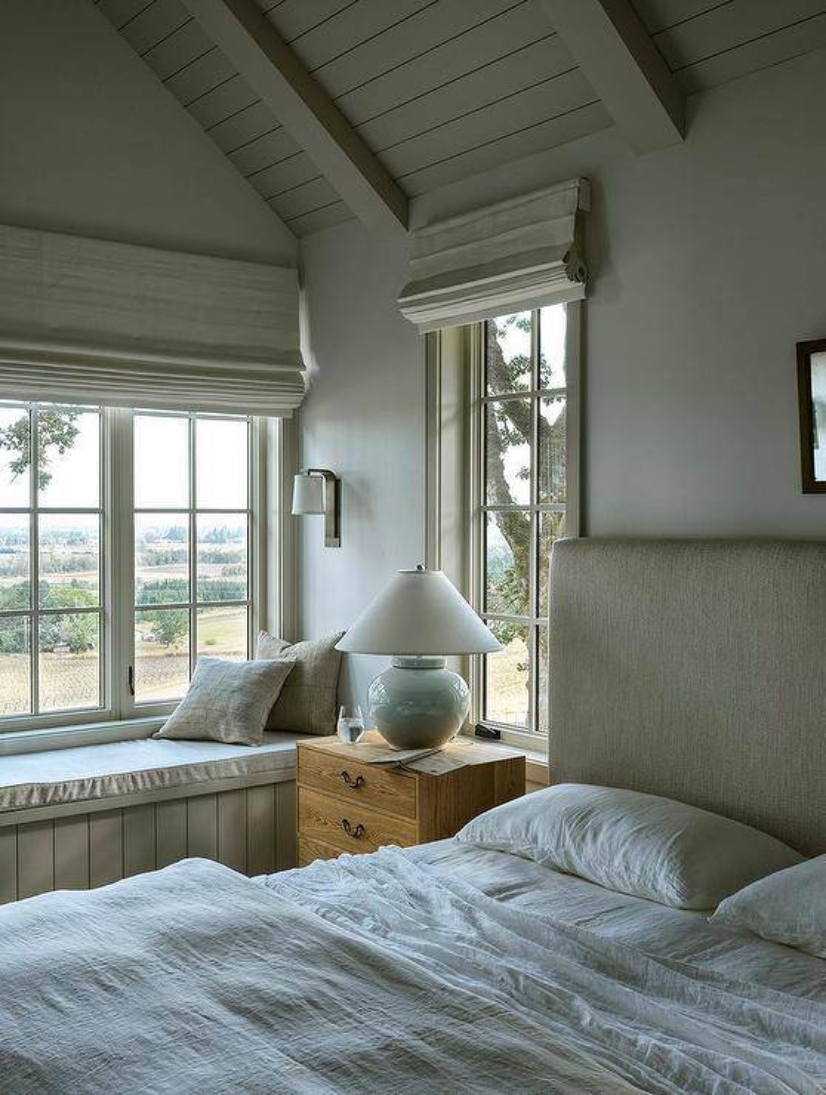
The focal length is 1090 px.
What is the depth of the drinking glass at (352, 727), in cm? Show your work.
Opposite edges: (350, 706), (350, 743)
True size: about 12.3 cm
Size in pixels = 743 - 706 = 37 px
Distance = focal length * true size / size in pixels = 1090 * 12.3 / 37 = 362.4 cm
